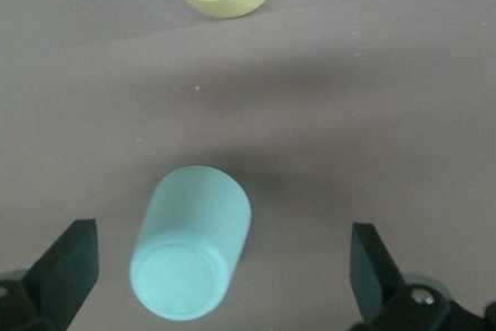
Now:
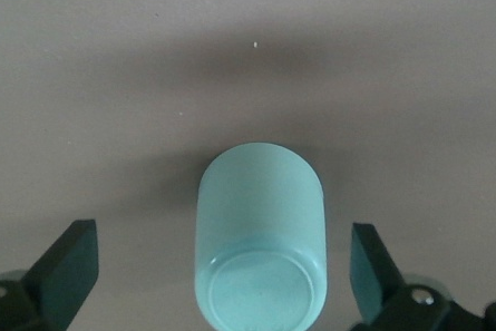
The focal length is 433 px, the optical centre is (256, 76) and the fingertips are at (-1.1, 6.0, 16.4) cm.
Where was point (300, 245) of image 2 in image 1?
[210, 245]
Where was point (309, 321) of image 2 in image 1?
[213, 303]
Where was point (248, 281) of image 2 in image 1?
[168, 270]
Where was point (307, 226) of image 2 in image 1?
[221, 231]
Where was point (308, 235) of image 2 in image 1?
[220, 238]
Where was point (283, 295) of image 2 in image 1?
[194, 283]
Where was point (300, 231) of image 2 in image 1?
[213, 234]
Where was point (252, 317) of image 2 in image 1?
[171, 297]
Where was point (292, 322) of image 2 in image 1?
[199, 303]
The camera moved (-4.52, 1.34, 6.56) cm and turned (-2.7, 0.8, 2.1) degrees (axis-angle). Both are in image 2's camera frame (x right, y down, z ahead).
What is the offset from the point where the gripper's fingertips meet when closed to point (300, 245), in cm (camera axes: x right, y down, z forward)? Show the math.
Same point in image 1: (210, 245)
Lens distortion: small
Corrected for the turn = (210, 245) rotated by (2.7, -0.8, -2.1) degrees = (210, 224)
Shift in x = 210 - 300 = -90 px
Pixels from centre = 210 - 256 = -46 px
Depth = (focal length * move right - pixels from centre * move ahead) / shift = (433 * (-4.52) - (-46) * 6.56) / (-90) = (-1957.16 - (-301.76)) / (-90) = -1655.4 / (-90) = 18.4 cm
Right of the camera = (x - centre x) * depth / focal length = (300 - 256) * 18.4 / 433 = 1.9 cm
Down from the camera = (y - centre y) * depth / focal length = (245 - 76) * 18.4 / 433 = 7.2 cm
Offset = (right, down, depth) - fingertips = (1.9, 7.2, 18.4) - (-1.1, 6.0, 16.4) = (3.0, 1.2, 2.0) cm
Between the fingers? no
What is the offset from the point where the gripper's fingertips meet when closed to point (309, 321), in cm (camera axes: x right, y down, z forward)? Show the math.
Same point in image 1: (213, 303)
Lens distortion: small
Corrected for the turn = (213, 303) rotated by (2.7, -0.8, -2.1) degrees = (216, 279)
Shift in x = 216 - 309 = -93 px
Pixels from centre = 216 - 256 = -40 px
Depth = (focal length * move right - pixels from centre * move ahead) / shift = (433 * (-4.52) - (-40) * 6.56) / (-93) = (-1957.16 - (-262.4)) / (-93) = -1694.76 / (-93) = 18.2 cm
Right of the camera ~ 2.2 cm
Down from the camera ~ 10.4 cm
Offset = (right, down, depth) - fingertips = (2.2, 10.4, 18.2) - (-1.1, 6.0, 16.4) = (3.3, 4.4, 1.8) cm
Between the fingers? no
